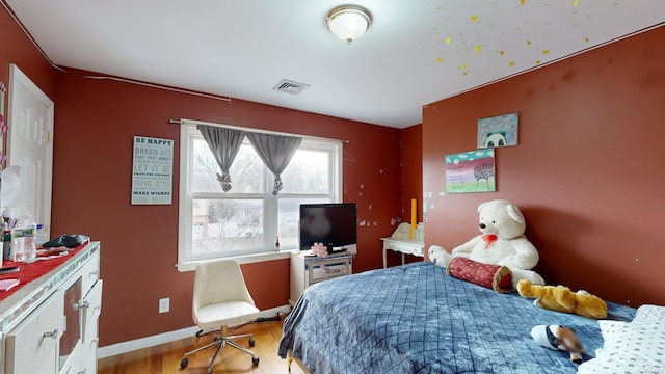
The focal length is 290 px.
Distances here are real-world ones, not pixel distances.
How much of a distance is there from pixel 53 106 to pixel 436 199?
347 cm

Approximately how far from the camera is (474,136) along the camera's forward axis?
277cm

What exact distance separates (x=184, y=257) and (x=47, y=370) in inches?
78.5

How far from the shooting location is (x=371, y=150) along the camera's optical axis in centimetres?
409

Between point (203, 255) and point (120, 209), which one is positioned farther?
point (203, 255)

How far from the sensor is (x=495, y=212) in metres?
2.36

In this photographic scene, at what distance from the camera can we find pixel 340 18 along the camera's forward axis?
1647 mm

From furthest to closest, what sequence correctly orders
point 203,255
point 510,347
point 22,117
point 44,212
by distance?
point 203,255, point 44,212, point 22,117, point 510,347

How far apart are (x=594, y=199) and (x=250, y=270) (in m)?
3.02

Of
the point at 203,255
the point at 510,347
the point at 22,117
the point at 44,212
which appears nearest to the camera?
the point at 510,347

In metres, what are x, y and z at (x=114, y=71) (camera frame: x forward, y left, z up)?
(2.43, 1.81, 0.96)

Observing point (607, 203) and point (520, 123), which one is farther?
point (520, 123)

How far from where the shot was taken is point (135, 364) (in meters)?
2.33

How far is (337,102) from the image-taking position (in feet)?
10.5

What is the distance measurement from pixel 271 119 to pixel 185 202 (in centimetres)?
125

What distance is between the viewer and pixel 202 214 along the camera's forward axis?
299cm

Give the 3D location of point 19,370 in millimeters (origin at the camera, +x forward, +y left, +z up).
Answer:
(671, 716, -419)

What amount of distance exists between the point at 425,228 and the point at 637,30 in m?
2.18

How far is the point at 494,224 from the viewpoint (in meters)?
2.34

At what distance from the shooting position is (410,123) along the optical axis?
408 centimetres

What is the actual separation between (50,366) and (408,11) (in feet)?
7.07

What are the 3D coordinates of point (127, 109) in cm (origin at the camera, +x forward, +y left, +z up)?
(257, 180, 68)

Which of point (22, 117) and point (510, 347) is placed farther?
point (22, 117)
